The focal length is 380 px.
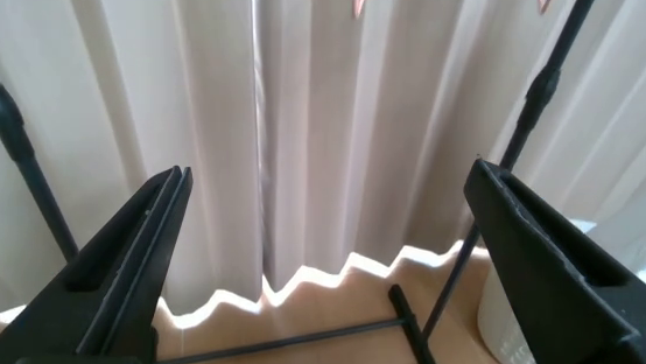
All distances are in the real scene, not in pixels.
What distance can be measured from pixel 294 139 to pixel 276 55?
0.201 m

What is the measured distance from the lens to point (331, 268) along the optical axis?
3.953ft

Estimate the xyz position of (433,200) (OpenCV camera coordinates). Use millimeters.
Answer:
(324, 53, 1155)

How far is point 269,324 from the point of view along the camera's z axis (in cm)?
112.3

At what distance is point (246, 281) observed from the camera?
43.18 inches

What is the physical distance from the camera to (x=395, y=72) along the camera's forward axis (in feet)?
2.762

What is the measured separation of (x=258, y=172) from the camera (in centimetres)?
85.6

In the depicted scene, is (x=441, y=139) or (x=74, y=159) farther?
(x=441, y=139)

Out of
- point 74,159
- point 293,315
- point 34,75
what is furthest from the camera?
point 293,315

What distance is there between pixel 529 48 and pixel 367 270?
0.793 m

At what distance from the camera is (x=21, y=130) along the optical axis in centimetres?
43.3

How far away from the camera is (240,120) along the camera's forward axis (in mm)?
768

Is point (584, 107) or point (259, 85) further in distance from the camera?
point (584, 107)

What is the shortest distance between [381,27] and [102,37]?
1.633ft

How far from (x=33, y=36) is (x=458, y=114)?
34.41 inches

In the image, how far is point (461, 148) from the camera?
3.384ft

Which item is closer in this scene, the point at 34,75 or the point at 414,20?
the point at 34,75

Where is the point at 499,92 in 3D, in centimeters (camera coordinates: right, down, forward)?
(41.4, -21.0, 93.2)

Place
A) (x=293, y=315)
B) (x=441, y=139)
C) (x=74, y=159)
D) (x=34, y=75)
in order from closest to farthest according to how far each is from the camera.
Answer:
(x=34, y=75) < (x=74, y=159) < (x=441, y=139) < (x=293, y=315)

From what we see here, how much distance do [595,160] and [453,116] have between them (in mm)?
565

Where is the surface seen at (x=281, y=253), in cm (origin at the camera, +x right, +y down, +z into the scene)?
(-11.7, 20.0, 106.7)

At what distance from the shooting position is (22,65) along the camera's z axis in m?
0.603

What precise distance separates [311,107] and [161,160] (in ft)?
1.098
